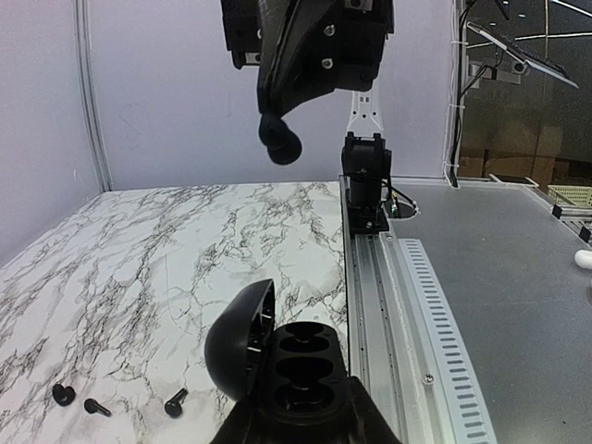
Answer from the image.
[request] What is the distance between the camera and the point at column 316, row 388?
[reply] Roughly 77mm
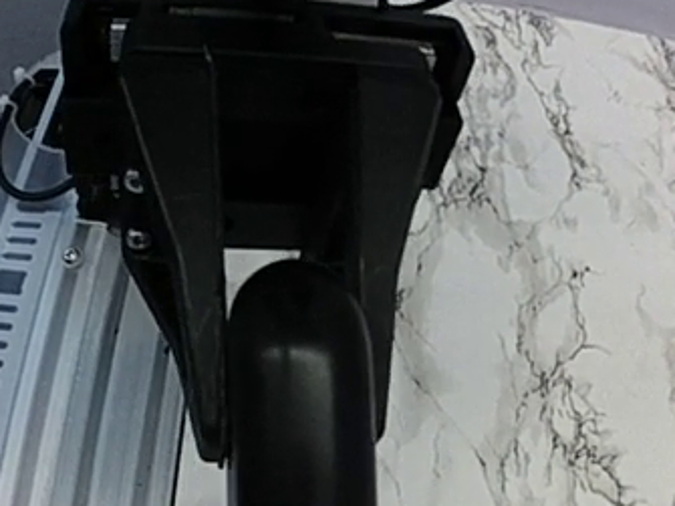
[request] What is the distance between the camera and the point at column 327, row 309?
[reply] Roughly 117mm
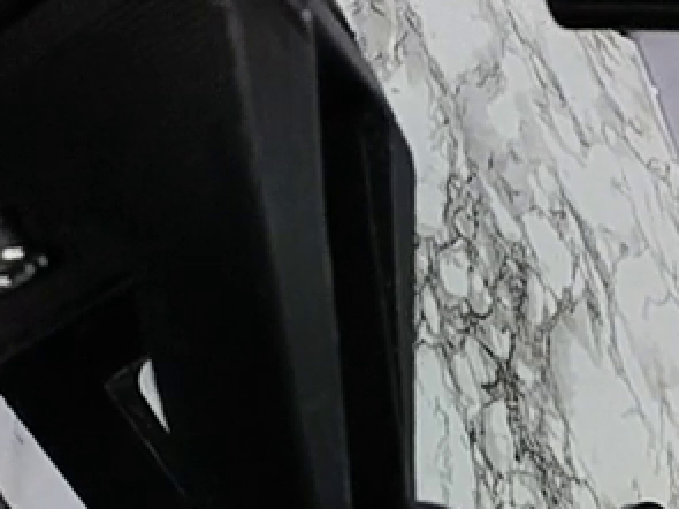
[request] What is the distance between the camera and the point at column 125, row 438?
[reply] Roughly 98mm
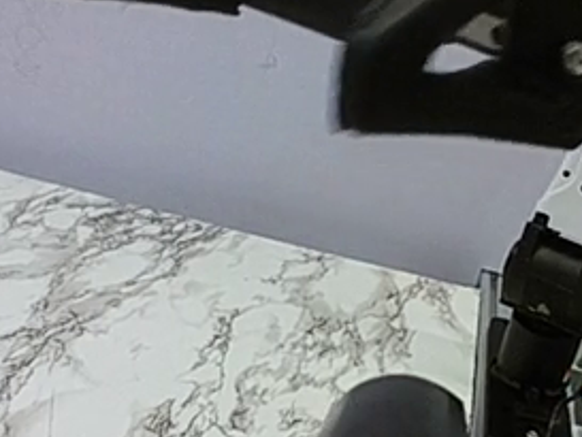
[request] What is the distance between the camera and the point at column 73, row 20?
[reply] Roughly 816mm
